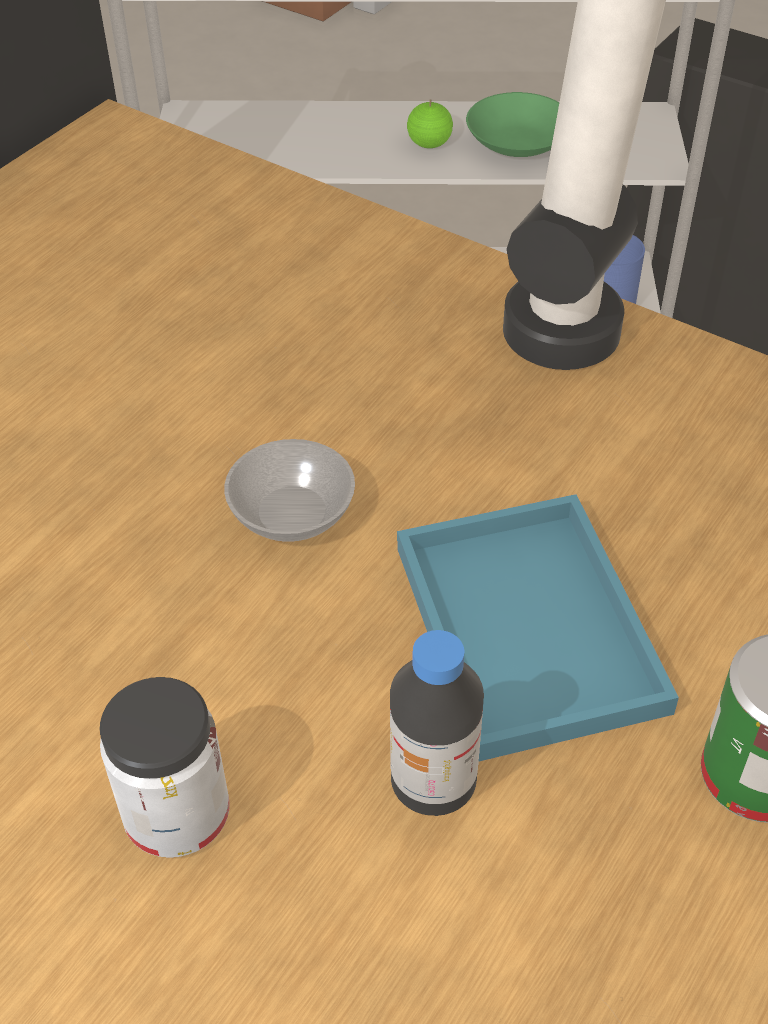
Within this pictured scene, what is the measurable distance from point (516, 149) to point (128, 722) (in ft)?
4.303

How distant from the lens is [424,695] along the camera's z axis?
76.1 centimetres

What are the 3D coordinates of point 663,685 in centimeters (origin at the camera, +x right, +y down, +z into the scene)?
(19.0, 11.8, 88.1)

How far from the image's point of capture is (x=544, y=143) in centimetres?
192.2

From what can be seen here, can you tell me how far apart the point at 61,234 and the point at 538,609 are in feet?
2.079

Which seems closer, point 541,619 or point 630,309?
point 541,619

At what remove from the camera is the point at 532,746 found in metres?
0.870

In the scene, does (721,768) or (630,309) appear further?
(630,309)

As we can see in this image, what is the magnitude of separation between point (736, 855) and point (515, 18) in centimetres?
292.0

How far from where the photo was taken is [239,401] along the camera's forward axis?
1105mm

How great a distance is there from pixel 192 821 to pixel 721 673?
1.251 ft

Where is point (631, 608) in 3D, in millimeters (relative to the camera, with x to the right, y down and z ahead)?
(176, 69, 926)

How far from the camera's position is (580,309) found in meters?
1.104

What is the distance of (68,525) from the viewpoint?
101.1 cm

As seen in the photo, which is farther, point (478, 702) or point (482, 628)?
point (482, 628)

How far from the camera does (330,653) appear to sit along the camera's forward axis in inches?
36.49

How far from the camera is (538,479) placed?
1.040 metres
